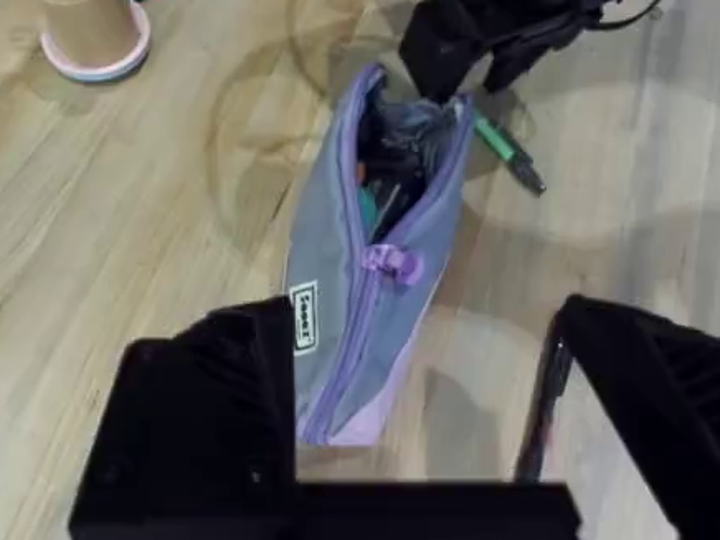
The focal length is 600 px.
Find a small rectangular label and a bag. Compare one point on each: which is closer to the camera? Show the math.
Small rectangular label: pixel (304, 291), depth: about 33.7 cm
Bag: pixel (400, 182), depth: about 39.0 cm
Comparison: 33.7 < 39.0
Closer: small rectangular label
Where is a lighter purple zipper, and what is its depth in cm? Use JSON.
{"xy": [370, 263], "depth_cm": 29.9}
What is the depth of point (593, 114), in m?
0.46
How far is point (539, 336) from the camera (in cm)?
39.0
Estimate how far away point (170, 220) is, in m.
0.41
